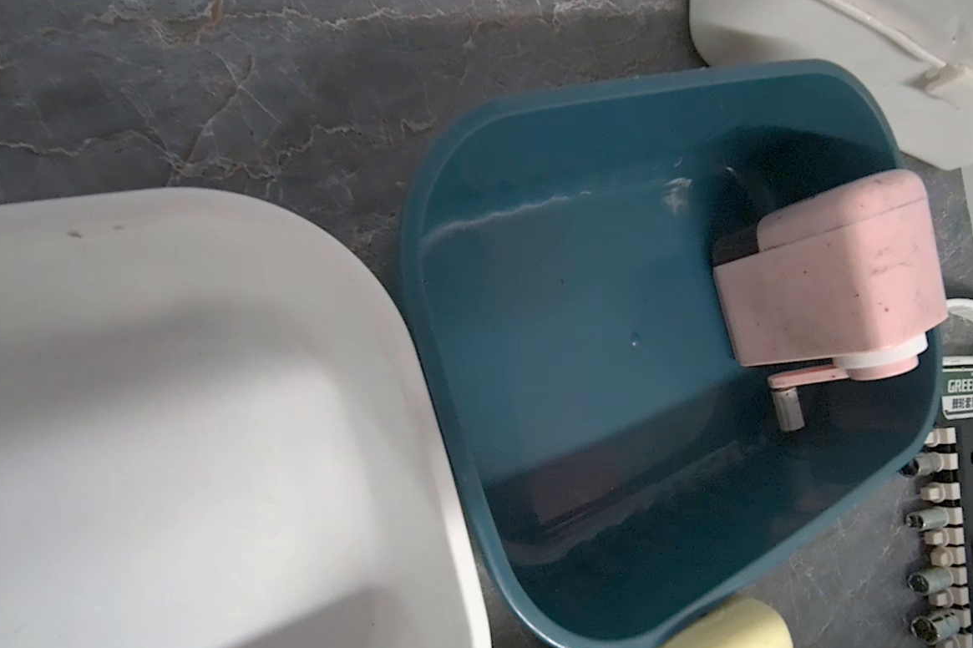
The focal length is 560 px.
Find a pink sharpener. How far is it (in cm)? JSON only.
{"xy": [832, 289], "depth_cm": 22.9}
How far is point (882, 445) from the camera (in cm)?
25.2
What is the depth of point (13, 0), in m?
0.166
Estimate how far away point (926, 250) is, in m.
0.229
